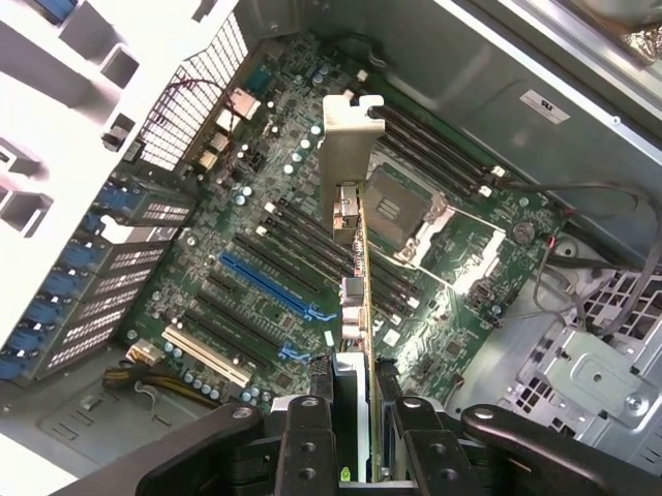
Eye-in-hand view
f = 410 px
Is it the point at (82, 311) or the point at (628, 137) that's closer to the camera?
point at (628, 137)
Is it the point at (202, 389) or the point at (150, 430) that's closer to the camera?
point at (150, 430)
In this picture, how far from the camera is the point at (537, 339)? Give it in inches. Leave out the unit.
15.4
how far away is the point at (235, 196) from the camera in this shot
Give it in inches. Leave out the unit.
14.1
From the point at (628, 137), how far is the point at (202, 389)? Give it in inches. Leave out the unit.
14.2
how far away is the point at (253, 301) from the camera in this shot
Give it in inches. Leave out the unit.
14.4
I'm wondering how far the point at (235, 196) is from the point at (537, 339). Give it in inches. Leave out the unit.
12.4
